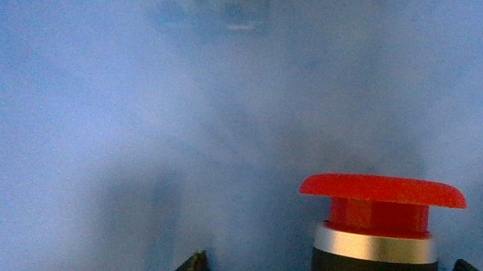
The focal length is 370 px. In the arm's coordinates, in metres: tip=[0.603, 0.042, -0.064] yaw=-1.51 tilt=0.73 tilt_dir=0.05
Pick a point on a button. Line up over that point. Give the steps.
Button: pixel (383, 230)
Where the gripper would land: (322, 257)
Offset right in the image ≈ 0.011 m
Offset up in the image ≈ 0.006 m
Image right, in the arm's axes = (cos(yaw), sin(yaw)) = (cos(-1.51), sin(-1.51)) = (0.061, -0.998)
Image up, in the arm's axes = (-sin(yaw), cos(yaw)) = (0.998, 0.061)
Move = offset right * image right + offset up * image up = 0.011 * (0.061, -0.998) + 0.006 * (0.998, 0.061) = (0.007, -0.011) m
Target = tip + move = (0.603, 0.042) + (0.007, -0.011) = (0.610, 0.031) m
Distance to move = sqrt(0.007^2 + (-0.011)^2) = 0.013 m
Lined up to begin with (within 0.02 m)? 0.013 < 0.02, so yes
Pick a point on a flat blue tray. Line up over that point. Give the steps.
Flat blue tray: pixel (136, 120)
Where the gripper would land: (322, 257)
Offset right in the image ≈ -0.058 m
Offset up in the image ≈ 0.040 m
Image right, in the arm's axes = (cos(yaw), sin(yaw)) = (cos(-1.51), sin(-1.51)) = (0.061, -0.998)
Image up, in the arm's axes = (-sin(yaw), cos(yaw)) = (0.998, 0.061)
Move = offset right * image right + offset up * image up = -0.058 * (0.061, -0.998) + 0.040 * (0.998, 0.061) = (0.036, 0.060) m
Target = tip + move = (0.603, 0.042) + (0.036, 0.060) = (0.639, 0.102) m
Distance to move = sqrt(0.036^2 + 0.060^2) = 0.070 m
Lined up to begin with (within 0.02 m)? 0.070 >= 0.02, so no
